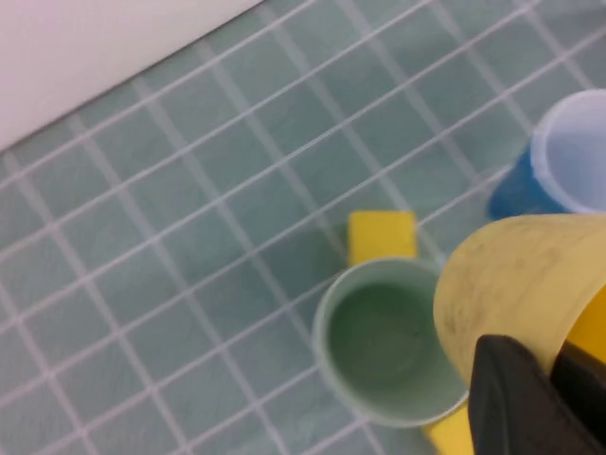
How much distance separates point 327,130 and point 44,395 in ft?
0.825

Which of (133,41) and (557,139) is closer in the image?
(557,139)

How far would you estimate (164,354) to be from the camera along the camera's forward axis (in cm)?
36.8

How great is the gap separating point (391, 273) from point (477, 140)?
138mm

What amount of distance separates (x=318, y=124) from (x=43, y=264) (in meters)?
0.207

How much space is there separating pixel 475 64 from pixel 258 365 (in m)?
0.257

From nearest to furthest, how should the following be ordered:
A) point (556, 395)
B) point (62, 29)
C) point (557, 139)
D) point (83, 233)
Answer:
1. point (556, 395)
2. point (557, 139)
3. point (62, 29)
4. point (83, 233)

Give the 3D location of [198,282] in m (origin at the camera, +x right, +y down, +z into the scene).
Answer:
(-0.070, 0.033, 0.378)

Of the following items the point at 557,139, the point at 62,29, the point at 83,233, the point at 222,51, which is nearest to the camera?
the point at 557,139

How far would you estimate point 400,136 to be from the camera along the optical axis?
0.400 meters

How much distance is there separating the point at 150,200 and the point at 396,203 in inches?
6.56

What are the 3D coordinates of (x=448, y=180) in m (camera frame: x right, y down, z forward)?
(0.098, -0.036, 0.393)

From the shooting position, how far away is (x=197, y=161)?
39.7cm

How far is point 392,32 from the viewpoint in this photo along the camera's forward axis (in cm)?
41.8

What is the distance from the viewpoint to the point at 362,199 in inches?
15.35

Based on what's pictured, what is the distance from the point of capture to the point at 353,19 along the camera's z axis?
1.379 ft

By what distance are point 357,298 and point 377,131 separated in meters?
0.126

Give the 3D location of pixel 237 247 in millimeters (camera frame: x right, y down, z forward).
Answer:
(-45, 10, 383)

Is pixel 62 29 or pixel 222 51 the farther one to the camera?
pixel 222 51

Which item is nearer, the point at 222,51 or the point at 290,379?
the point at 290,379

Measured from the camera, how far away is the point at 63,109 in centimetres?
40.6

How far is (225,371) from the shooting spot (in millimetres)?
366

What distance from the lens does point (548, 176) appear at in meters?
0.251
